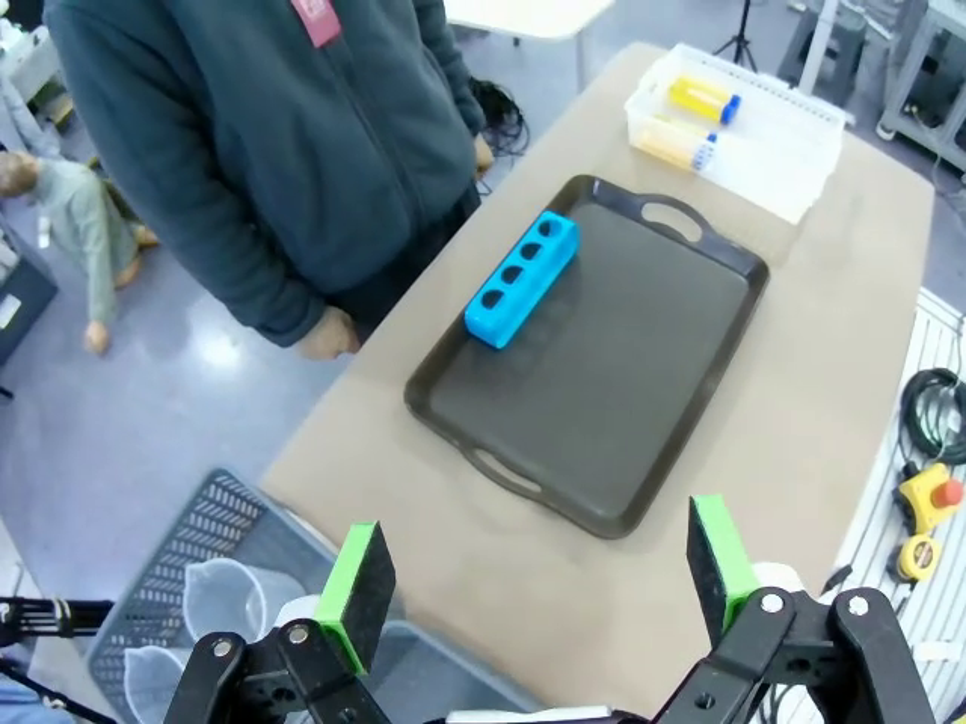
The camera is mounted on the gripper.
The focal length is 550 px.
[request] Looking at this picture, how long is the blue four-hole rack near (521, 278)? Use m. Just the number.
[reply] 0.180
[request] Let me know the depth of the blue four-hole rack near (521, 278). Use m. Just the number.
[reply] 0.599
